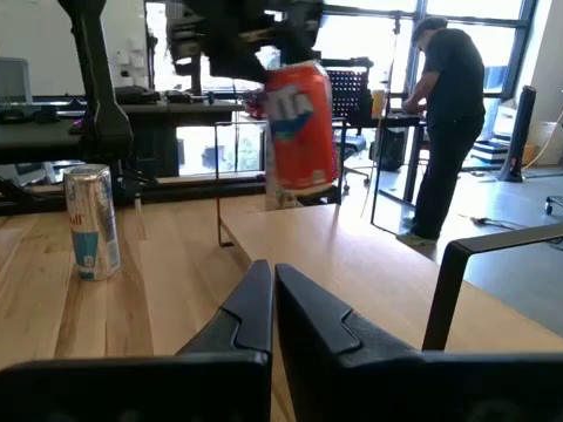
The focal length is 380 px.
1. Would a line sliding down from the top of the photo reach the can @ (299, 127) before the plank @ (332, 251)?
yes
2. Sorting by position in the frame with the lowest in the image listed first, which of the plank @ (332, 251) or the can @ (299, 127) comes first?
the plank
